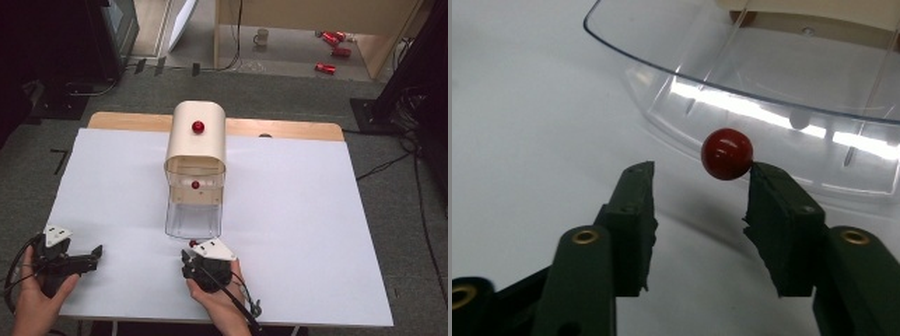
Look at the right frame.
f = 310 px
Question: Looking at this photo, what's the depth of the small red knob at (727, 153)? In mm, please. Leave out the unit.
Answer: 99

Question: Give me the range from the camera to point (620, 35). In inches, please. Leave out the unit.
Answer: 8.3

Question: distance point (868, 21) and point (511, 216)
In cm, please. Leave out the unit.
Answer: 19.8

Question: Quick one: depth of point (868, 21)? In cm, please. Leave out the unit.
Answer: 15.2

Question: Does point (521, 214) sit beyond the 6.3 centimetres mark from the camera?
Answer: Yep.

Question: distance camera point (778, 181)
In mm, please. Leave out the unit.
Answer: 82

